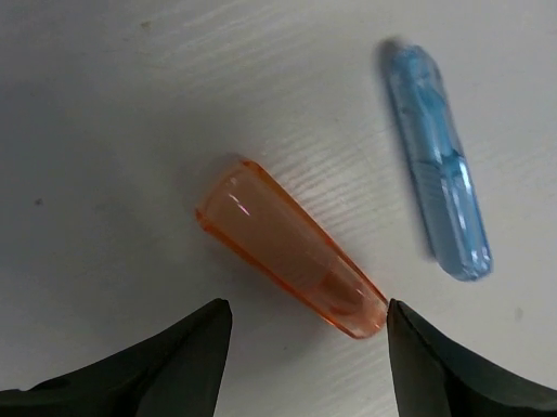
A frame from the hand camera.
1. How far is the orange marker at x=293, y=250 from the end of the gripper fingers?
2.2 centimetres
